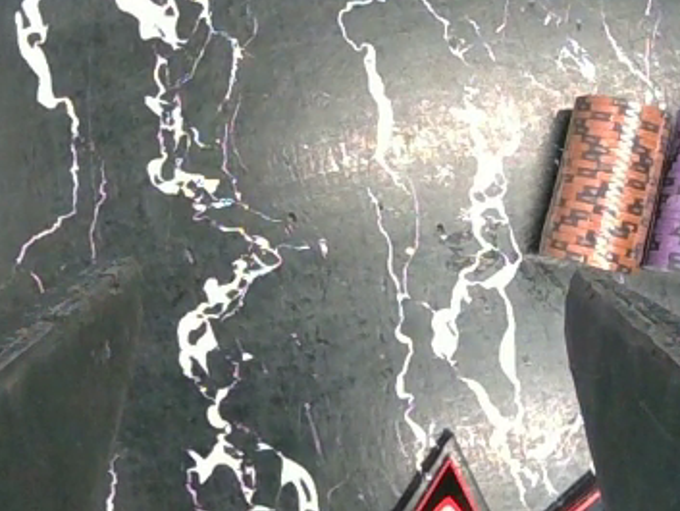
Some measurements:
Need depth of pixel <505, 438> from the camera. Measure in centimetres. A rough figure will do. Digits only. 36
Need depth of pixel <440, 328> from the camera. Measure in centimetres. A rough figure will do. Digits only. 36
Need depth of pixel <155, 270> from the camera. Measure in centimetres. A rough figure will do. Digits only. 36
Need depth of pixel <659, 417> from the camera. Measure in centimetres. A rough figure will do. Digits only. 10
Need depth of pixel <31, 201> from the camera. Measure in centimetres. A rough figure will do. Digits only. 36
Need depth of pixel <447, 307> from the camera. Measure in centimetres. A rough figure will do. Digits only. 36
